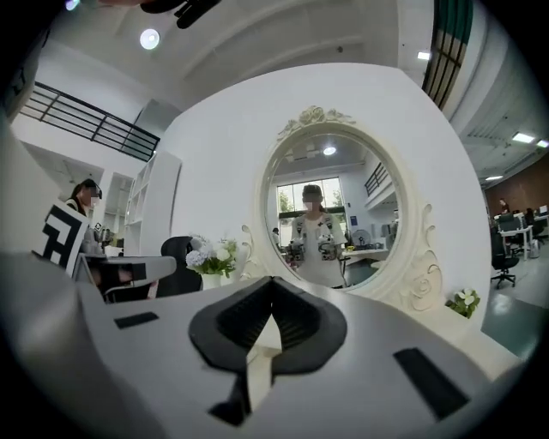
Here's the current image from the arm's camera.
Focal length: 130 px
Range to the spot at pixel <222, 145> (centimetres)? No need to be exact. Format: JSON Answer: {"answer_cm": 68}
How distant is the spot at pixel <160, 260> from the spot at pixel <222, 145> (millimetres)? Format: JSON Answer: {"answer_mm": 740}
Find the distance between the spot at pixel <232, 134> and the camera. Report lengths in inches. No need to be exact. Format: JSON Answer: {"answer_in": 26}
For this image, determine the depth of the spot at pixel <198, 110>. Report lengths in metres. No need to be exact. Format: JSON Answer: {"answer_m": 1.22}
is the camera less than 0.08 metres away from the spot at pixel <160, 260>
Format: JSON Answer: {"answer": false}
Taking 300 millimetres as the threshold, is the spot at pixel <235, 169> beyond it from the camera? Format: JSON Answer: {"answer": true}
